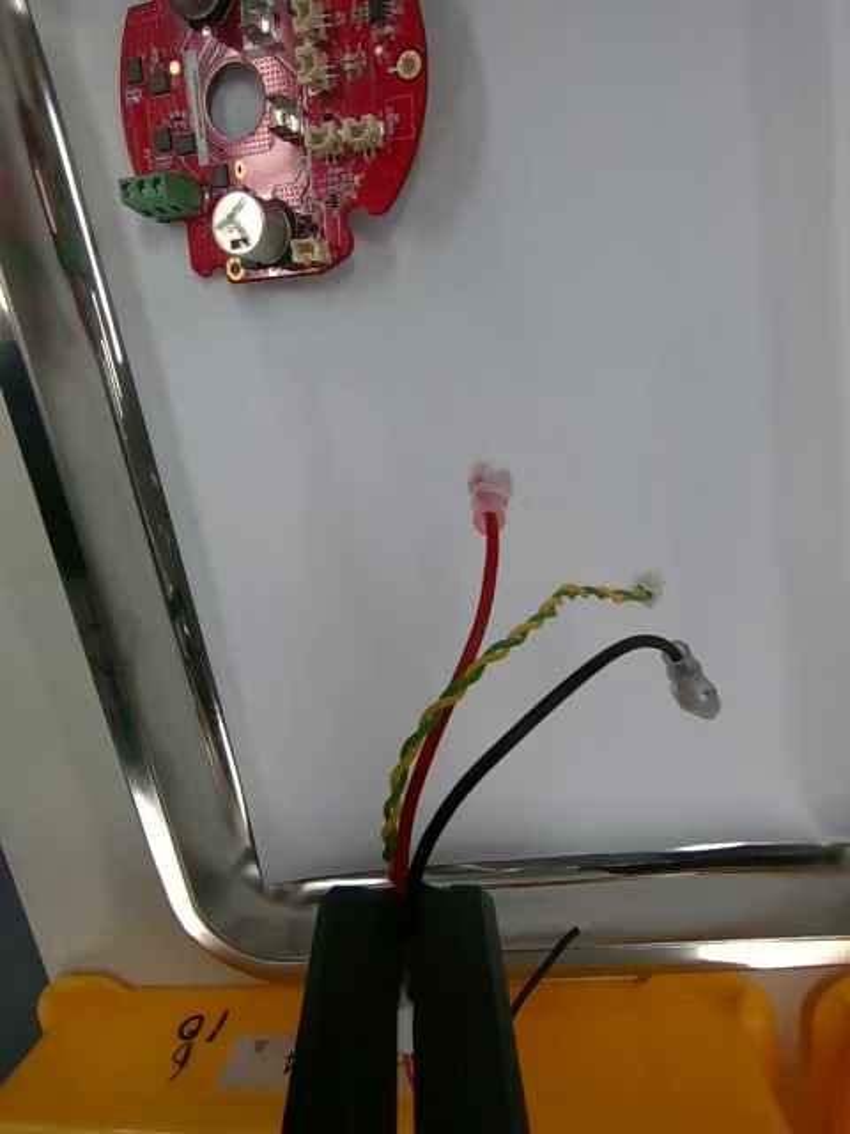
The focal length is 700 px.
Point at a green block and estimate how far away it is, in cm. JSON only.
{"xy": [160, 199], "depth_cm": 18.7}
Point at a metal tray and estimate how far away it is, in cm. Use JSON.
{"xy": [62, 360], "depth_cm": 19.9}
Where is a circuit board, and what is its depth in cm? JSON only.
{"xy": [344, 103], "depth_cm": 17.6}
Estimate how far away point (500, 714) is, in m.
0.23
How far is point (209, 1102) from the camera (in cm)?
22.9
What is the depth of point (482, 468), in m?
0.21
